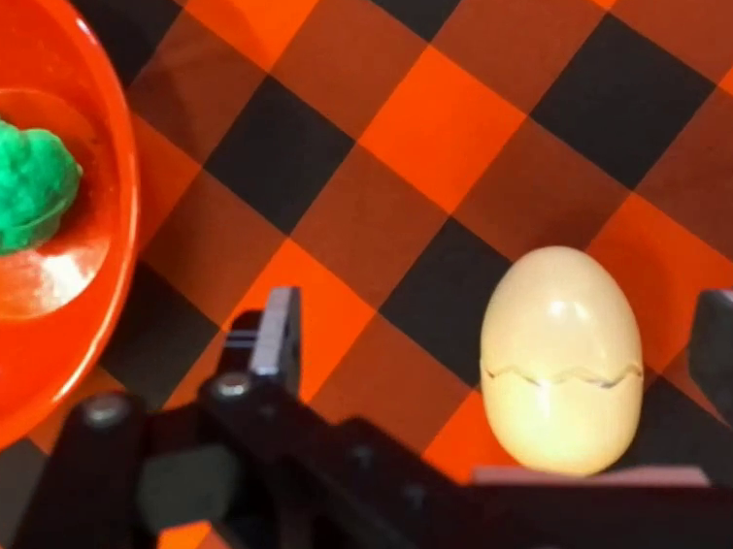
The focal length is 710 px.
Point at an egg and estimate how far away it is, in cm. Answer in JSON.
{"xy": [558, 339], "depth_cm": 19.2}
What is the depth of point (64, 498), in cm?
9.1
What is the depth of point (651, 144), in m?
0.228
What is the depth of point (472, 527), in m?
0.079
